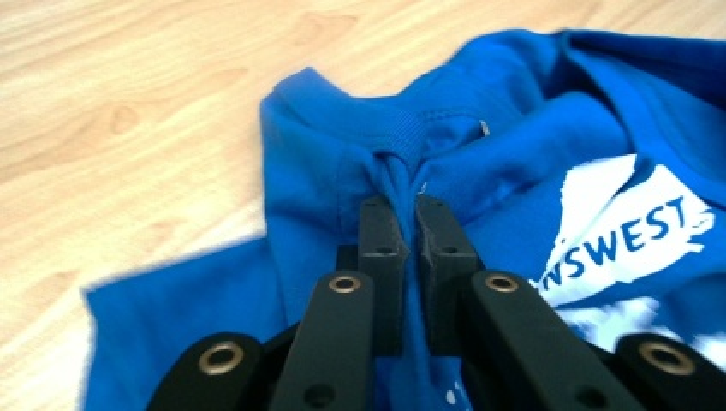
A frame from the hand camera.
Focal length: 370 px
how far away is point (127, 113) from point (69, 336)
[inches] roughly 3.7 in
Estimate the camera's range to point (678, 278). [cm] roughly 10.9 cm
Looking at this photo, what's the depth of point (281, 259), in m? roughly 0.110 m
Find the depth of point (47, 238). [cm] roughly 13.4 cm
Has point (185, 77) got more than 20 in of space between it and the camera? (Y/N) N
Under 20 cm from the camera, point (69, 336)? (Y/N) Y
